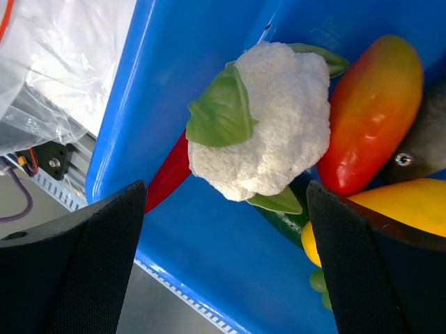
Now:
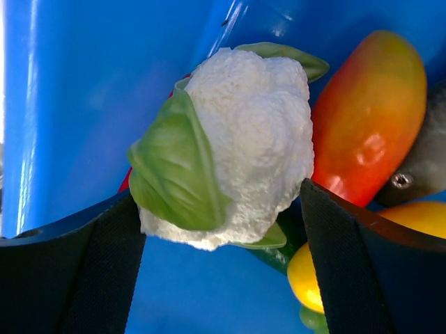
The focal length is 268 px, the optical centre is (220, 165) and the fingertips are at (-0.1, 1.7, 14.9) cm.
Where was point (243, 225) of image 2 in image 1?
[265, 175]
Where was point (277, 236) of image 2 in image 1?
[293, 206]
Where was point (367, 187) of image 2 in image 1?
[372, 160]
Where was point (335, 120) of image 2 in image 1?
[348, 103]
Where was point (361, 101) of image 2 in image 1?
[369, 88]
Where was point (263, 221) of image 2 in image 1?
[281, 175]
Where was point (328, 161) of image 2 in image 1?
[340, 137]
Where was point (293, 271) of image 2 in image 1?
[307, 232]
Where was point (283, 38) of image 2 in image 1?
[313, 41]
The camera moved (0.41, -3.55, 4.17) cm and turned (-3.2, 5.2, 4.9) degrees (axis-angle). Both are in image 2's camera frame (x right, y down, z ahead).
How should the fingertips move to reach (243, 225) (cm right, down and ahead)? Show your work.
In image 1: (265, 175)
Lens distortion: small
Without the rotation = (265, 175) rotated by (3.2, -5.2, -4.9) degrees = (240, 157)
Disparity in y = 157 - 225 = -68 px
Pixels from centre = 157 - 165 = -8 px
Depth = (focal length · move down - pixels from centre · move ahead) / disparity = (268 · (-3.55) - (-8) · 4.17) / (-68) = (-951.4 - (-33.36)) / (-68) = -918.04 / (-68) = 13.5 cm
Right of the camera = (x - centre x) · depth / focal length = (243 - 220) · 13.5 / 268 = 1.2 cm
Down from the camera = (y - centre y) · depth / focal length = (225 - 165) · 13.5 / 268 = 3.0 cm
Offset = (right, down, depth) - fingertips = (1.2, 3.0, 13.5) - (-0.1, 1.7, 14.9) = (1.3, 1.3, -1.4) cm
Would closing now pinch that exact spot? yes
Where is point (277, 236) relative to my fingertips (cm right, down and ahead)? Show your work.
In image 1: (293, 206)
Lens distortion: small
Without the rotation = (293, 206) rotated by (3.2, -5.2, -4.9) degrees = (270, 185)
Disparity in y = 185 - 236 = -51 px
Pixels from centre = 185 - 165 = 20 px
Depth = (focal length · move down - pixels from centre · move ahead) / disparity = (268 · (-3.55) - 20 · 4.17) / (-51) = (-951.4 - 83.4) / (-51) = -1034.8 / (-51) = 20.3 cm
Right of the camera = (x - centre x) · depth / focal length = (277 - 220) · 20.3 / 268 = 4.3 cm
Down from the camera = (y - centre y) · depth / focal length = (236 - 165) · 20.3 / 268 = 5.4 cm
Offset = (right, down, depth) - fingertips = (4.3, 5.4, 20.3) - (-0.1, 1.7, 14.9) = (4.4, 3.7, 5.4) cm
Would closing now pinch that exact spot? no
